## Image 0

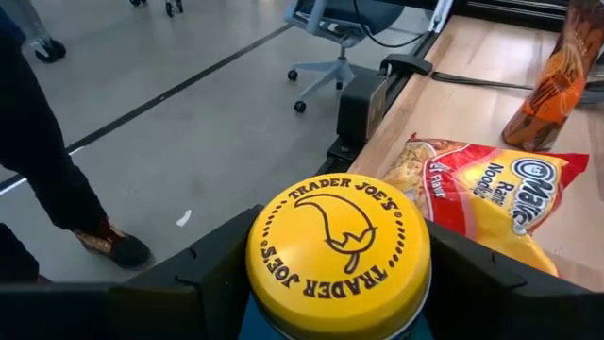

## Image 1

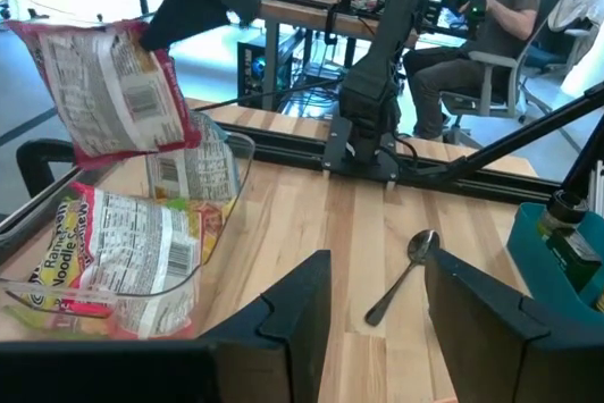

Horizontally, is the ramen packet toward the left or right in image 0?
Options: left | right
right
